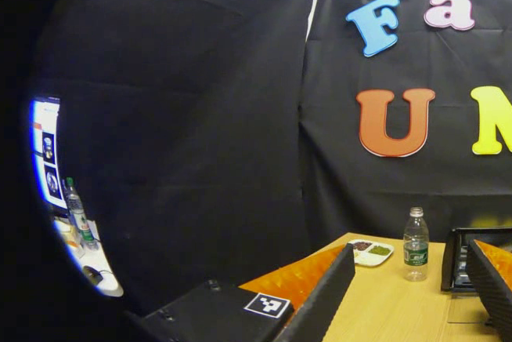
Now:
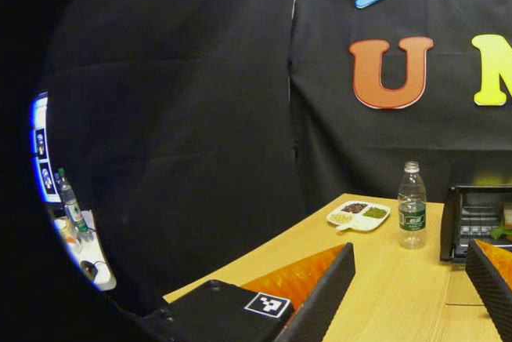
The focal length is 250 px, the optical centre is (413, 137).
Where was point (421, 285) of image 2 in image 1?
[424, 310]
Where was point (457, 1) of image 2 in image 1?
[458, 52]
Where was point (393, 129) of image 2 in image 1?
[396, 175]
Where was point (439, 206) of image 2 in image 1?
[440, 245]
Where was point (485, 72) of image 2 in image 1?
[483, 123]
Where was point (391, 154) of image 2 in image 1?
[395, 198]
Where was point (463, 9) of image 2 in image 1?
[463, 60]
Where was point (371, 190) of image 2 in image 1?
[375, 231]
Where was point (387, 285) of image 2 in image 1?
[394, 314]
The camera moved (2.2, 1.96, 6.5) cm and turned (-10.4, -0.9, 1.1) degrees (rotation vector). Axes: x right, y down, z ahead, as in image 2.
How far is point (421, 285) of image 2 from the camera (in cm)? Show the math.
Same point in image 1: (424, 310)
Lens distortion: too large to triangulate
Depth ≈ 37.5 cm
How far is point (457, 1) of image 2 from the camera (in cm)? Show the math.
Same point in image 1: (458, 52)
Lens distortion: too large to triangulate
Depth ≈ 79.4 cm
